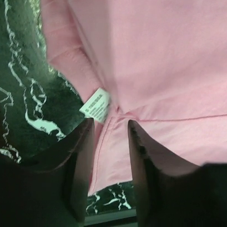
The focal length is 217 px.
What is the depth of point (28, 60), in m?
0.17
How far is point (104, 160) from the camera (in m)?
0.23
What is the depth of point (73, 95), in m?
0.19
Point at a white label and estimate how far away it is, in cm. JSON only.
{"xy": [96, 106], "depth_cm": 19.7}
